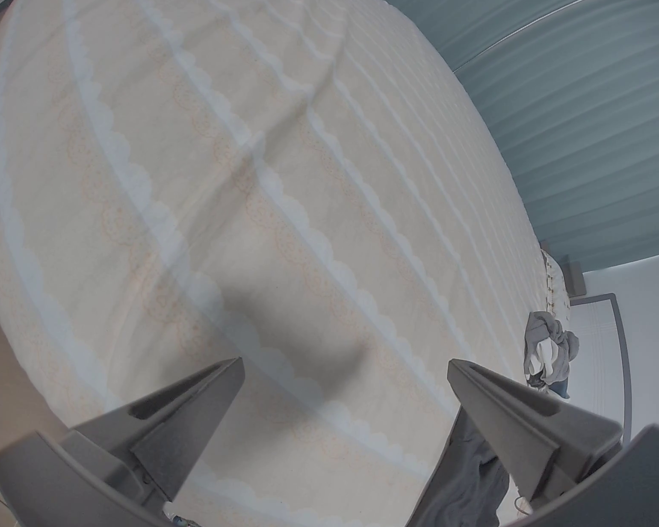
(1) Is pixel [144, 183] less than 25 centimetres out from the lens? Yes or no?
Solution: yes
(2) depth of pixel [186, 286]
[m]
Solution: about 0.105 metres
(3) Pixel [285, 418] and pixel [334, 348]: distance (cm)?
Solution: about 5.5 centimetres
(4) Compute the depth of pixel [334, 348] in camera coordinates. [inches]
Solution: about 5.7 inches
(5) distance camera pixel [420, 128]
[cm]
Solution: about 29.6 centimetres
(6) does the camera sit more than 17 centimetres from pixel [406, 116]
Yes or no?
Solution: yes
